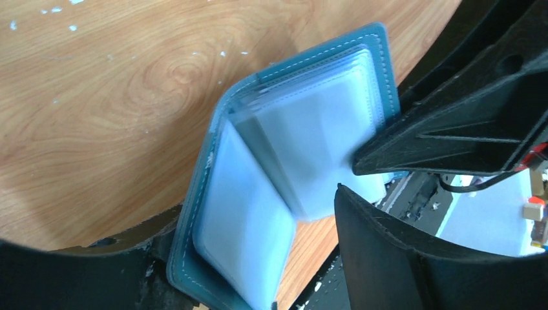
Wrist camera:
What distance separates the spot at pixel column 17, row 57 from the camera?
10.3 centimeters
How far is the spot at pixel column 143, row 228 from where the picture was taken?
8.7 centimeters
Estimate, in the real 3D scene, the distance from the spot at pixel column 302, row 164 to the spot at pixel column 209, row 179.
5.6 centimeters
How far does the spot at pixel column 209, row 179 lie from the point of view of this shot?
10.4 centimeters
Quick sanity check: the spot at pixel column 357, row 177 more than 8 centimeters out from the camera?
yes
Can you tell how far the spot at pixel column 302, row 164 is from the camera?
14.5 centimeters
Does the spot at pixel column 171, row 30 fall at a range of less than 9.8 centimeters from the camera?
no
